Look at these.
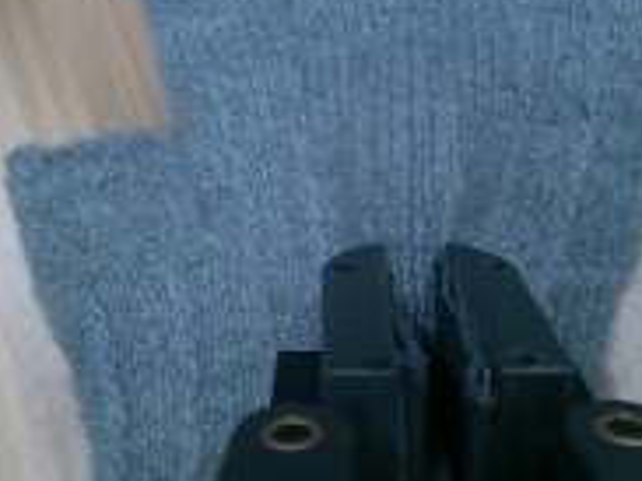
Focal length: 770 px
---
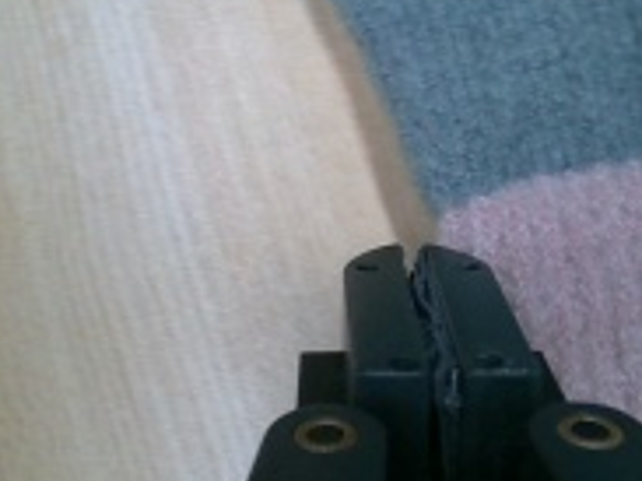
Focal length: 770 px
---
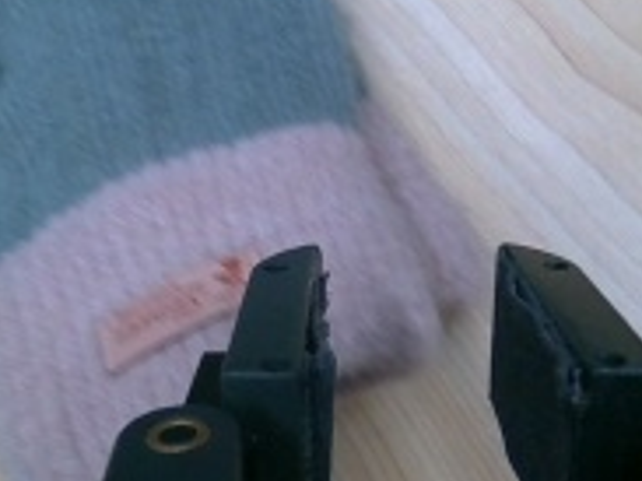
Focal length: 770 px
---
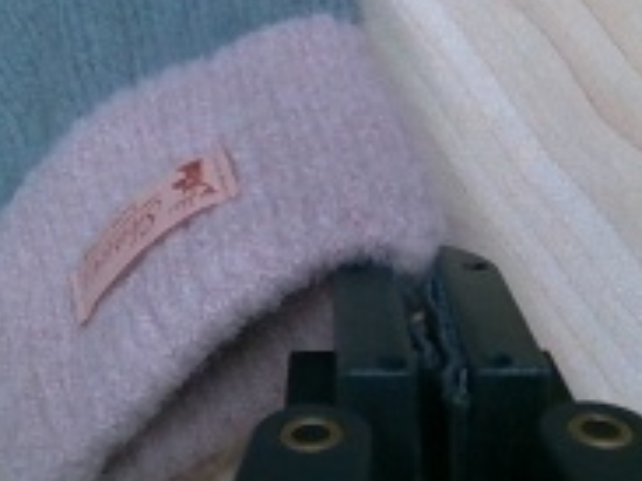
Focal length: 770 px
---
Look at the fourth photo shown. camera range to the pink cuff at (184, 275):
0.107 m
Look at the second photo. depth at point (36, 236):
0.134 m
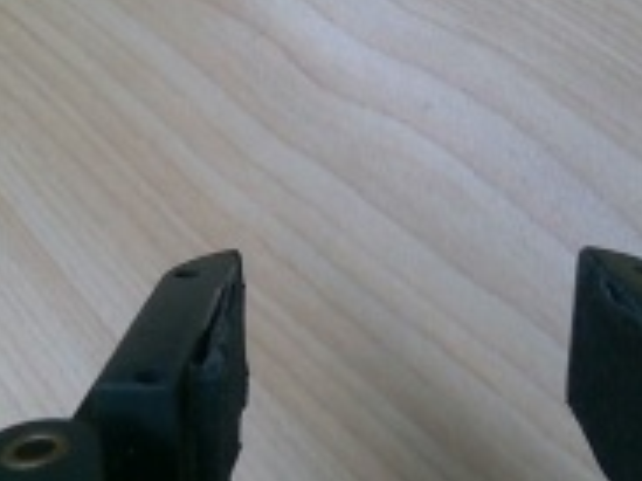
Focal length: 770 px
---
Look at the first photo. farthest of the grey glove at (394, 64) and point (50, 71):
Point (50, 71)
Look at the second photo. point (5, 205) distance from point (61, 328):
0.025 m
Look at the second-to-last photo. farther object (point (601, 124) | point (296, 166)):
Point (601, 124)
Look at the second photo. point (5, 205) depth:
0.136 m
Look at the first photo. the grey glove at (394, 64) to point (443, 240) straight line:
0.028 m
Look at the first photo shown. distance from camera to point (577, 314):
0.115 m
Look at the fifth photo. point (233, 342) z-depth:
0.089 m
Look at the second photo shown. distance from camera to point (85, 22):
0.139 m
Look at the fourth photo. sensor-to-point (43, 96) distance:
0.163 m
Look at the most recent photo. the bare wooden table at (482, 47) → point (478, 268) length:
0.052 m
